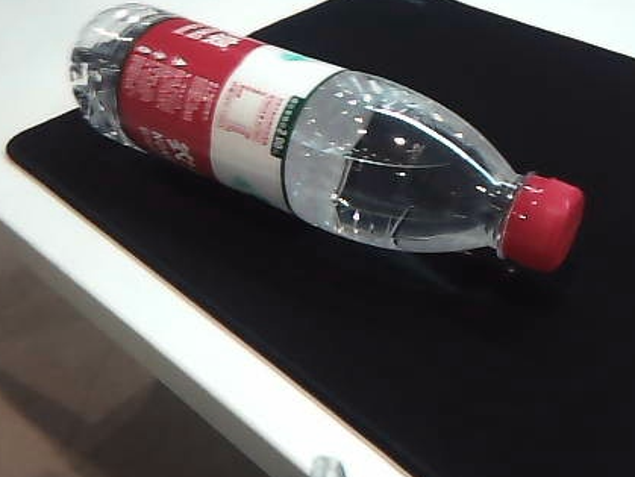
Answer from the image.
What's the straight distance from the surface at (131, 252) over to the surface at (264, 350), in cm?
About 8.3cm, straight-line.
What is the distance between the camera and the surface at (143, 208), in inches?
Close to 12.2in.
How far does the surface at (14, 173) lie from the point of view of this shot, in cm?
The depth is 34.3cm.
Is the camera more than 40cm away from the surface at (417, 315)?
nope
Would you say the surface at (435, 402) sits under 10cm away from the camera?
nope
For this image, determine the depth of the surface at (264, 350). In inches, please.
Roughly 9.7in from the viewpoint.
